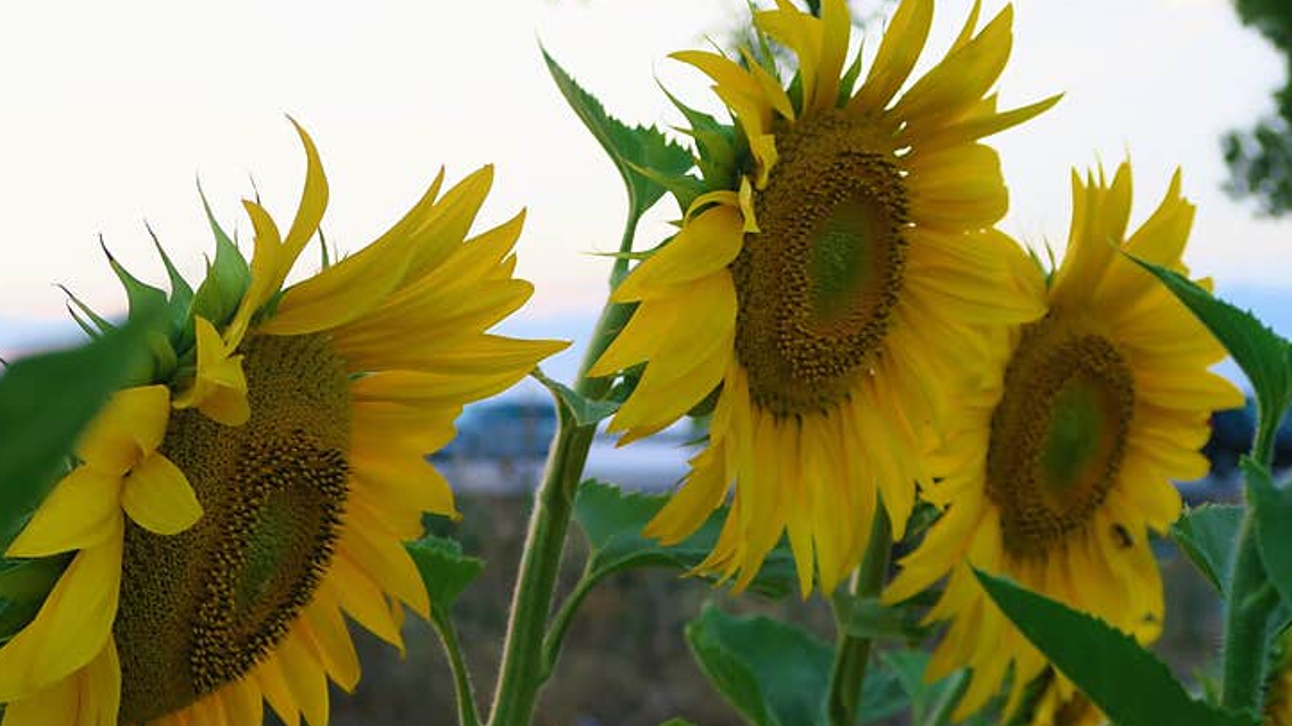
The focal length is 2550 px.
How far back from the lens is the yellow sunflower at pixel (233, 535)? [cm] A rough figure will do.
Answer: 77 cm
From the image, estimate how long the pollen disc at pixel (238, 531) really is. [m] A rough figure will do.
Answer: 0.13 m
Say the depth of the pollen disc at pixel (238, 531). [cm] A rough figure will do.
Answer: 77 cm
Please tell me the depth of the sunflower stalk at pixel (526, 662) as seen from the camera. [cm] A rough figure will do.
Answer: 84 cm
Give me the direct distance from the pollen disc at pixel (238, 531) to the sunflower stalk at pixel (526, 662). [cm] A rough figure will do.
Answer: 12 cm
